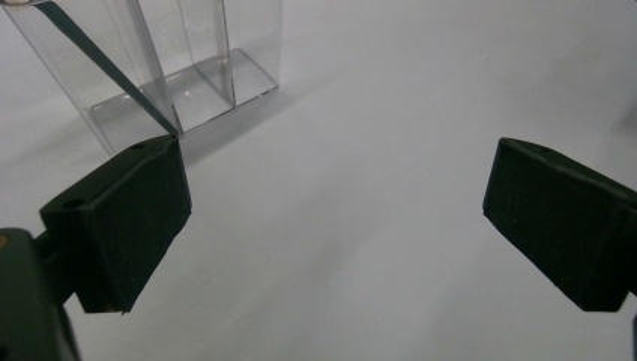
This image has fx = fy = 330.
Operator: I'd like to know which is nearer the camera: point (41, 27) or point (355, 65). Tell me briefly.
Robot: That would be point (41, 27).
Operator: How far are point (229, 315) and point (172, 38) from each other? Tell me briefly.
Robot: It comes to 0.140 m.
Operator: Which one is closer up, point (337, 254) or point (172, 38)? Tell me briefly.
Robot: Point (172, 38) is in front.
